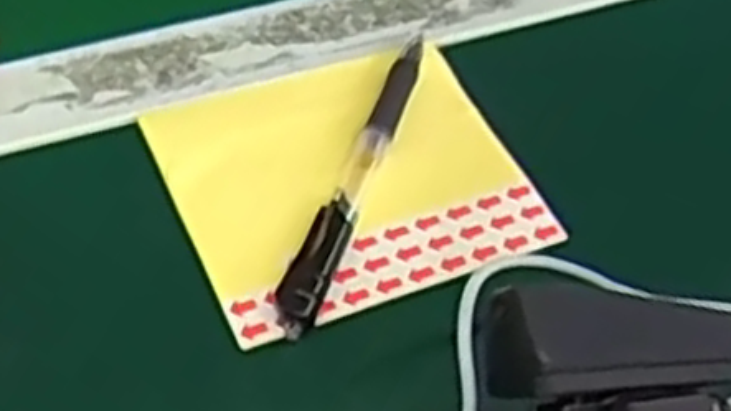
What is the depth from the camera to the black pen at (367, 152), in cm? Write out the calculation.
Edges: (418, 35), (285, 335)
Real span across the line of sight ≈ 11.4 cm
Span in pixels = √((418 − 285)² + (335 − 35)²) = 328 px
Focal length ≈ 1150 px
Depth = focal length × real span / span in pixels = 1150 × 11.4 / 328 = 40.0 cm
